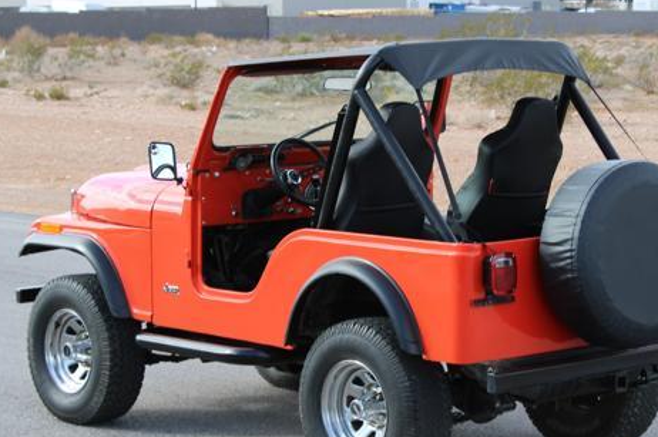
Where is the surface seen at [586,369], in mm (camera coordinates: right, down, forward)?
(1103, 648, 6269)

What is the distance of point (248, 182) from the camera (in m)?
7.62

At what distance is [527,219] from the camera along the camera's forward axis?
6.84m

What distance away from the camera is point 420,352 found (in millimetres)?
6061

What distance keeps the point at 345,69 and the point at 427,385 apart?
73.0 inches

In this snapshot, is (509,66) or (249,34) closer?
(509,66)

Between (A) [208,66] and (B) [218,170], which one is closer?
(B) [218,170]

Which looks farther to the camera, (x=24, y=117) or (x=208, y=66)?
(x=208, y=66)

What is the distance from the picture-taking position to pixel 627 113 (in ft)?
107

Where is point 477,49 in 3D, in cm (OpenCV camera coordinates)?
(66, -75, 651)

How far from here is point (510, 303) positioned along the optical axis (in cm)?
614

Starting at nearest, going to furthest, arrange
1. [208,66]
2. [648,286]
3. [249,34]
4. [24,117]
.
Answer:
[648,286] → [24,117] → [208,66] → [249,34]

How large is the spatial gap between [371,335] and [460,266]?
58cm

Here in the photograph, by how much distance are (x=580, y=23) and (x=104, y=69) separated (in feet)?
69.6

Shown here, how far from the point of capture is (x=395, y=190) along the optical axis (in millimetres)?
6679

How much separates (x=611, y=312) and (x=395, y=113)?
1.29 metres

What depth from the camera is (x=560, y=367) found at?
6.19 metres

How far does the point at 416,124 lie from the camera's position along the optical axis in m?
6.53

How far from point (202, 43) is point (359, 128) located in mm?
55188

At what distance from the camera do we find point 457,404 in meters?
6.58

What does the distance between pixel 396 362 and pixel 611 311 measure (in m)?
0.92

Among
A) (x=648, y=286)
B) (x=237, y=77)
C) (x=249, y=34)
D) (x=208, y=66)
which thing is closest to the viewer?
(x=648, y=286)

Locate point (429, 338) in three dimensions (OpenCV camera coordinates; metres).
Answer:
(0.41, 0.49, 6.04)
